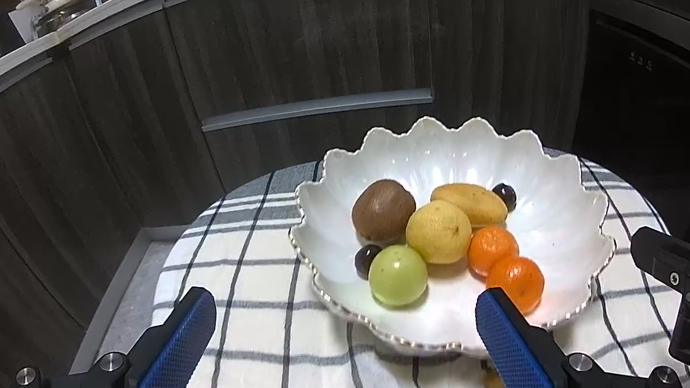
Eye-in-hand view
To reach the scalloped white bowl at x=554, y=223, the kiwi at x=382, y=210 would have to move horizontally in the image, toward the right.
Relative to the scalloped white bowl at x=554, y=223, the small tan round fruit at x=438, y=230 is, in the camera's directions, 135 mm left, 1 mm down and 34 mm back.
